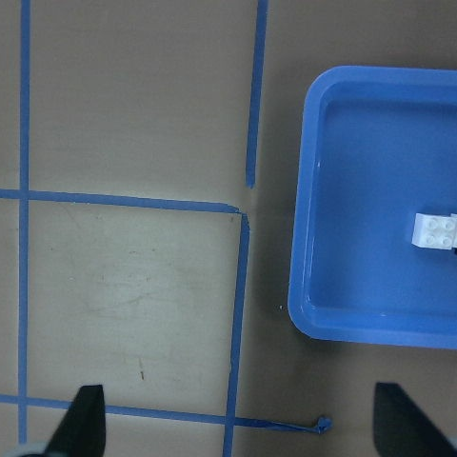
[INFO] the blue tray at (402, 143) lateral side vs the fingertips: right
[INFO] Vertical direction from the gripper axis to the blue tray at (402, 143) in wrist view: up
